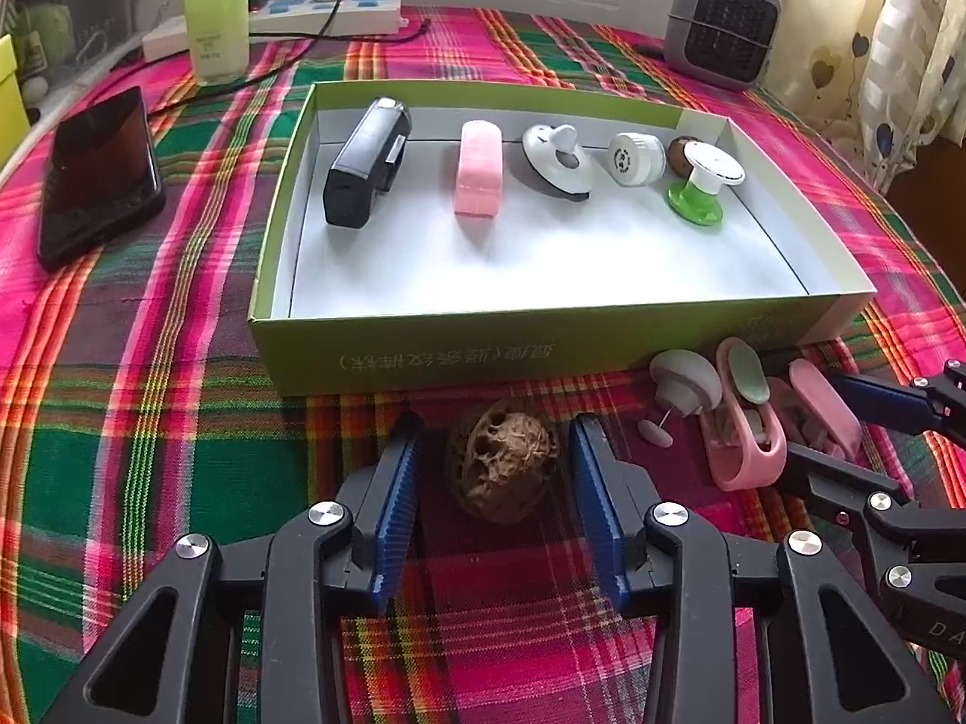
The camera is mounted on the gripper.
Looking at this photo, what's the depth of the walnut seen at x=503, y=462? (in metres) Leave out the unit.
0.102
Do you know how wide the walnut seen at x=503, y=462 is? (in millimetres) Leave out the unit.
27
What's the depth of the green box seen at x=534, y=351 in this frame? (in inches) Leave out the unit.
5.0
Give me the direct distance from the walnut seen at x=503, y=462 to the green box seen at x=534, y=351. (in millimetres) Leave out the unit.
36
